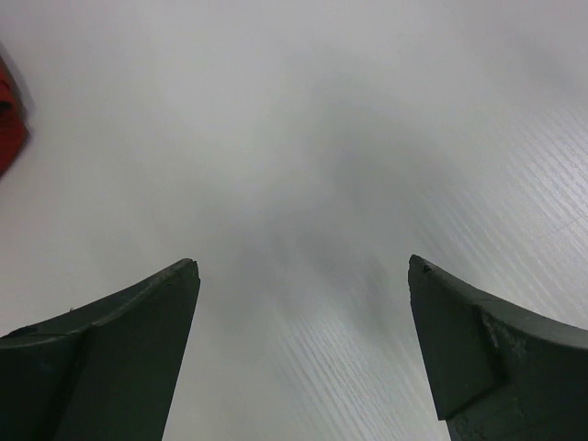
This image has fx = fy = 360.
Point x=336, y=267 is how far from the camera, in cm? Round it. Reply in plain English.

From the lens, point x=336, y=267 is about 19 cm away.

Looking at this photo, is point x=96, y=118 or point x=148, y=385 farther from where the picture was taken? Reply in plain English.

Between point x=96, y=118 and point x=148, y=385, the one lying at greater depth is point x=96, y=118.

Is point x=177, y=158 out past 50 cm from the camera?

no

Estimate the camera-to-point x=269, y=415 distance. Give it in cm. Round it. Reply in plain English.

From the lens, point x=269, y=415 is about 20 cm away.

